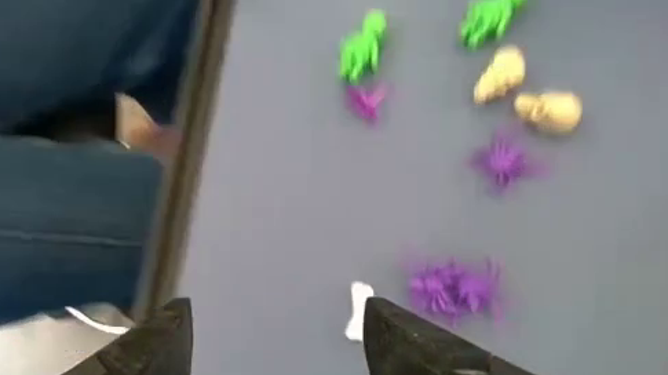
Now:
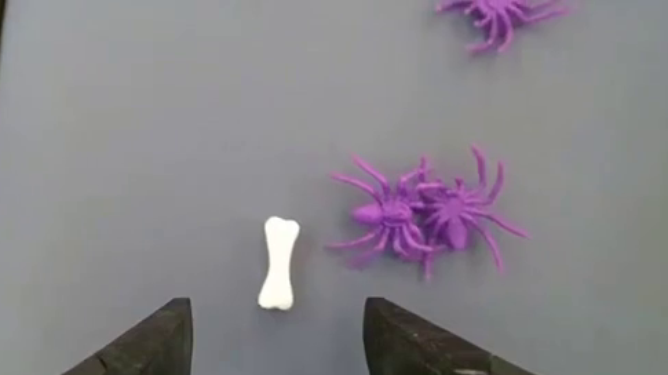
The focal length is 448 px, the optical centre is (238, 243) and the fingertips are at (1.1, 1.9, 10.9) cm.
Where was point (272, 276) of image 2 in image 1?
[354, 319]
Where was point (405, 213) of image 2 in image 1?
[439, 286]
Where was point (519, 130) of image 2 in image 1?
[517, 241]
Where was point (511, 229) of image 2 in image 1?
[509, 302]
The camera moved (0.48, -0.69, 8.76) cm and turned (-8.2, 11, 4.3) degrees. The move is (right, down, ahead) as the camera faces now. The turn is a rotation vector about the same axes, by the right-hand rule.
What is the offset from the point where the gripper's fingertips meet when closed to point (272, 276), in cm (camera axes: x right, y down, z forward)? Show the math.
In image 1: (354, 319)
Lens distortion: small
With the camera's turn undone = (354, 319) rotated by (8.2, -11, -4.3) degrees = (267, 247)
Shift in y = 247 − 276 = -29 px
Pixels from centre = 247 − 243 = 4 px
Depth = (focal length × move down − pixels from centre × move ahead) / shift = (448 × (-0.69) − 4 × 8.76) / (-29) = (-309.12 − 35.04) / (-29) = -344.16 / (-29) = 11.9 cm
Right of the camera = (x − centre x) × depth / focal length = (272 − 238) × 11.9 / 448 = 0.9 cm
Down from the camera = (y − centre y) × depth / focal length = (276 − 243) × 11.9 / 448 = 0.9 cm
From the fingertips = (right, down, depth) − fingertips = (0.9, 0.9, 11.9) − (1.1, 1.9, 10.9) = (-0.2, -1.0, 1.0) cm
Between the fingers? maybe
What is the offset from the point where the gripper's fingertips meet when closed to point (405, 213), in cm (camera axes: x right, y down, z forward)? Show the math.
In image 1: (439, 286)
Lens distortion: small
With the camera's turn undone = (439, 286) rotated by (8.2, -11, -4.3) degrees = (343, 210)
Shift in x = 343 − 405 = -62 px
Pixels from centre = 343 − 238 = 105 px
Depth = (focal length × move right − pixels from centre × move ahead) / shift = (448 × 0.48 − 105 × 8.76) / (-62) = (215.04 − 919.8) / (-62) = -704.76 / (-62) = 11.4 cm
Right of the camera = (x − centre x) × depth / focal length = (405 − 238) × 11.4 / 448 = 4.2 cm
Down from the camera = (y − centre y) × depth / focal length = (213 − 243) × 11.4 / 448 = -0.8 cm
From the fingertips = (right, down, depth) − fingertips = (4.2, -0.8, 11.4) − (1.1, 1.9, 10.9) = (3.1, -2.7, 0.5) cm
Between the fingers? no
